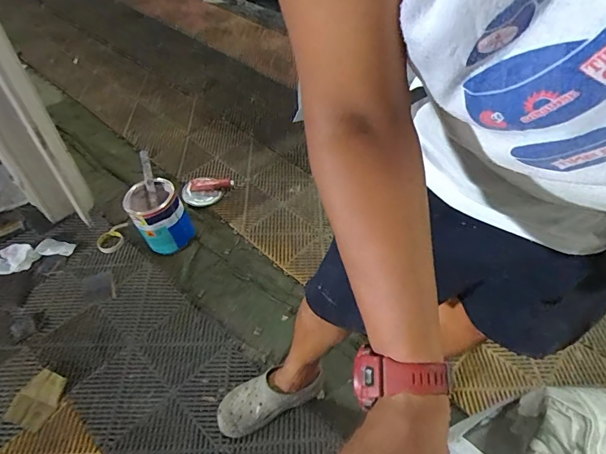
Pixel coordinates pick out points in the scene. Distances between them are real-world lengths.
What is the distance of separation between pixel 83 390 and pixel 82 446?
146mm

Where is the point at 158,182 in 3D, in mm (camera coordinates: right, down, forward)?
(-491, -152, 1414)

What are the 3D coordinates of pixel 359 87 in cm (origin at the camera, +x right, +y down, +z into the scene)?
(4.0, -10.1, 30.2)

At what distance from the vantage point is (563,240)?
0.464 m

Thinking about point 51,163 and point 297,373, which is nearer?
point 297,373

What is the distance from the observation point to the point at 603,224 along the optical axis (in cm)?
43.3

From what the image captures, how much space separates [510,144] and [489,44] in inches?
4.08

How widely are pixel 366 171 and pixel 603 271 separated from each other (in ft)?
1.098

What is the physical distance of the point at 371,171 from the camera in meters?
0.319

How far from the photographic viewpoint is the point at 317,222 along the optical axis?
5.138ft

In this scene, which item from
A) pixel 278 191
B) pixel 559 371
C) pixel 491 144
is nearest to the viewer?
pixel 491 144

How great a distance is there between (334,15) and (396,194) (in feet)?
0.438

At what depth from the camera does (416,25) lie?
0.844ft

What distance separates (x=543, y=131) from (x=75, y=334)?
130.3cm

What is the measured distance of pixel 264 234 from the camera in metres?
1.506

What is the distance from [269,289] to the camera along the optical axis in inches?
53.93

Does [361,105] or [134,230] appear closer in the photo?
[361,105]

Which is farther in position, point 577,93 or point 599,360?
point 599,360

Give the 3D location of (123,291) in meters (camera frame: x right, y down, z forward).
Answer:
(-0.566, 0.204, 1.320)

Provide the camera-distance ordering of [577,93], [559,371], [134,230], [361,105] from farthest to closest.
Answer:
[134,230]
[559,371]
[361,105]
[577,93]

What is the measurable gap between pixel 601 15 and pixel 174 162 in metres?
1.714

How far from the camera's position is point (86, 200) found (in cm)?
147.3

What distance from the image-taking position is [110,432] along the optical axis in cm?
104.2
